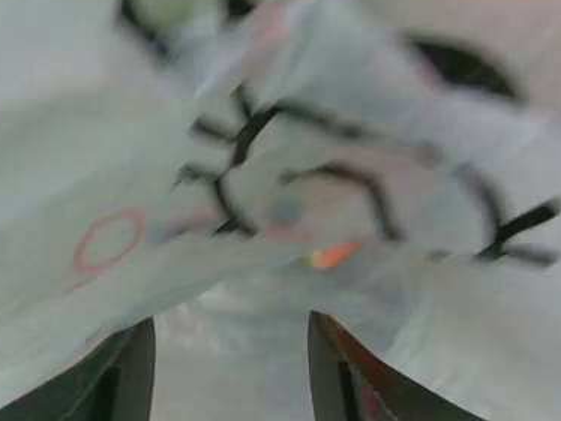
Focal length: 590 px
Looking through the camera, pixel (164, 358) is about 20.7 cm away.
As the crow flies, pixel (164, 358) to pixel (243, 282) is 4.1 cm.
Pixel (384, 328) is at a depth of 20.9 cm.
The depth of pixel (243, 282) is 20.3 cm.
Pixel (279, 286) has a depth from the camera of 20.4 cm.
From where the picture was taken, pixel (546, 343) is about 20.6 cm away.
